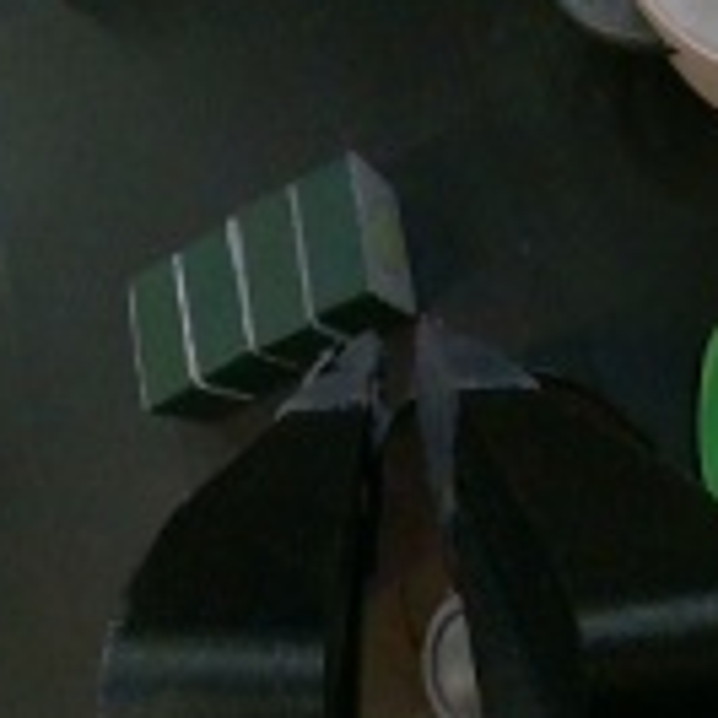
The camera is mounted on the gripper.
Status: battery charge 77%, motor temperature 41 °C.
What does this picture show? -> The picture shows a dark gripper with two grey-tipped fingers beside a green block with white lines across it.
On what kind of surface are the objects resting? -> A dark, plain surface
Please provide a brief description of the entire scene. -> A dark two-fingered gripper with grey tips is positioned next to a green block marked with white lines. The block rests on a dark, plain surface. Parts of a pale rounded object and a bright green object are visible at the edges of the view.
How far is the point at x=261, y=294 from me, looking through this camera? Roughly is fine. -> About 0.26 meters from the camera.
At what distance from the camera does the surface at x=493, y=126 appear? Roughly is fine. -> The camera is 0.26 meters from the surface at x=493, y=126.
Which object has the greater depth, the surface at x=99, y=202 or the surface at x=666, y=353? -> The surface at x=99, y=202 is further away.
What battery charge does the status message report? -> The reported battery charge is 77%.
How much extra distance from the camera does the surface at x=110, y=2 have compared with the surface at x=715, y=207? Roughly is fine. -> My estimate is 0.12 meters.
